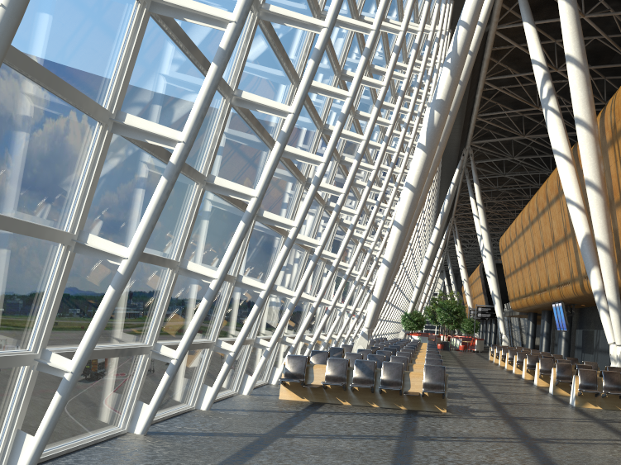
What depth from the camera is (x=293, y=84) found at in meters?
12.1

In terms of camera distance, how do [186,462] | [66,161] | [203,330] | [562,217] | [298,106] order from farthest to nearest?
1. [562,217]
2. [203,330]
3. [298,106]
4. [186,462]
5. [66,161]

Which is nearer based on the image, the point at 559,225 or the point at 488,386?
the point at 488,386

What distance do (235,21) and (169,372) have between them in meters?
4.48

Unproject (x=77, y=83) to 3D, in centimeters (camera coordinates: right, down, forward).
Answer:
(-187, -118, 617)

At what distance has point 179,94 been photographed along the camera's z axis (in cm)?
811

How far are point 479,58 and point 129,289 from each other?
3029cm

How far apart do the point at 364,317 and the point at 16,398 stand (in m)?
24.3

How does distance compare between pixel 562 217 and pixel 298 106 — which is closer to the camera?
pixel 298 106

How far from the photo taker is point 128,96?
7.04 meters

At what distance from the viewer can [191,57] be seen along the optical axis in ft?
26.5

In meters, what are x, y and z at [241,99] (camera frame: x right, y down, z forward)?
(-0.85, -1.64, 9.43)

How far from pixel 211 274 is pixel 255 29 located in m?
3.12

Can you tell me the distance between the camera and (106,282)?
7619mm

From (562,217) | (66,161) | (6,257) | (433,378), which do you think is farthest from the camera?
(562,217)

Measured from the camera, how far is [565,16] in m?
19.9

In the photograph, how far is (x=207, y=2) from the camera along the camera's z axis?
26.7 ft

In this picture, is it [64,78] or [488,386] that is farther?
[488,386]

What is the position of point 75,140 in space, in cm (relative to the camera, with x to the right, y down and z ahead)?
(-197, -75, 636)

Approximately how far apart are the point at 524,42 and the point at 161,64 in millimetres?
35782

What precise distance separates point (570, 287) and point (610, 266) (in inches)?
313

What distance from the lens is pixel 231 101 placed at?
31.0ft

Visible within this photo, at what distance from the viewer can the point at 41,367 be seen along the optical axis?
656cm
